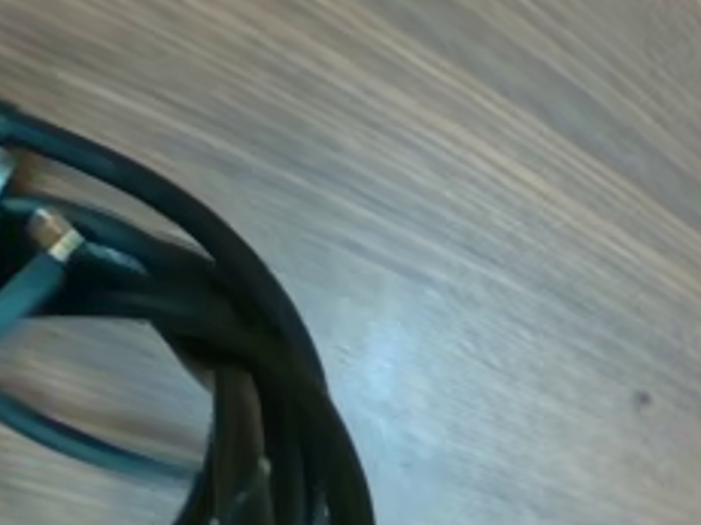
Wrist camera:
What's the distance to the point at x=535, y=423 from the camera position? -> about 29.9 centimetres
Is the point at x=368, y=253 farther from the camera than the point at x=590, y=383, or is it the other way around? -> the point at x=590, y=383
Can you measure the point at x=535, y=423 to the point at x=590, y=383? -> about 2.3 centimetres
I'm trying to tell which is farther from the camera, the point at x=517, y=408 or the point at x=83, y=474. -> the point at x=517, y=408
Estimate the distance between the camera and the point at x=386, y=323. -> about 25.8 centimetres
